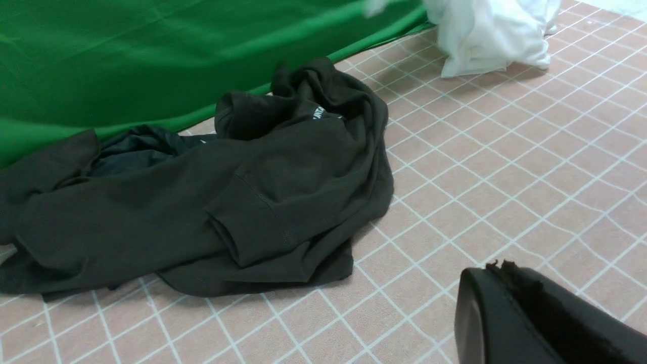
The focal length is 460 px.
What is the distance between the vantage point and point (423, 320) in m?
0.424

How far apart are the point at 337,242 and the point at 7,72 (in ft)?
1.391

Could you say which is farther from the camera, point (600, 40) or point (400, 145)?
point (600, 40)

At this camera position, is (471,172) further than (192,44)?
No

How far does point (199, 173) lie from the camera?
0.499 meters

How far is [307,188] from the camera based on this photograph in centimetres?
48.8

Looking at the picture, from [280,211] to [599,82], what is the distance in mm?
518

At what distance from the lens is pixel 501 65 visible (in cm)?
70.6

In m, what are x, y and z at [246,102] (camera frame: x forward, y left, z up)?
(0.553, 0.095, 0.103)

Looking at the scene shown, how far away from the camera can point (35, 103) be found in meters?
0.558

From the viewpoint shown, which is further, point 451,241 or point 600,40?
point 600,40

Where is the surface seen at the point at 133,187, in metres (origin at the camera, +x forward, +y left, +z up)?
(0.513, 0.214, 0.000)

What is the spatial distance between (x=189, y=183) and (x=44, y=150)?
207 mm

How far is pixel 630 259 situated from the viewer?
1.466 ft

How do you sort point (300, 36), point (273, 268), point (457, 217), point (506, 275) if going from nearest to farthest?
point (506, 275) → point (273, 268) → point (457, 217) → point (300, 36)

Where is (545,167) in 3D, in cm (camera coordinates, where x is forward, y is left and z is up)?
(55.2, -26.5, 2.5)

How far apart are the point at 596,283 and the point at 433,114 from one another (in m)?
0.310

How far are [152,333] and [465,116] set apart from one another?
18.84 inches

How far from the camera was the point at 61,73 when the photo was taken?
0.557 metres

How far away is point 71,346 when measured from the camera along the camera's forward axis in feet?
1.457

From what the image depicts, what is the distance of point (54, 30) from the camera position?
530 mm

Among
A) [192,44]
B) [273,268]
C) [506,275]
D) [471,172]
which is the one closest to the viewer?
[506,275]

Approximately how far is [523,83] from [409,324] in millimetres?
440
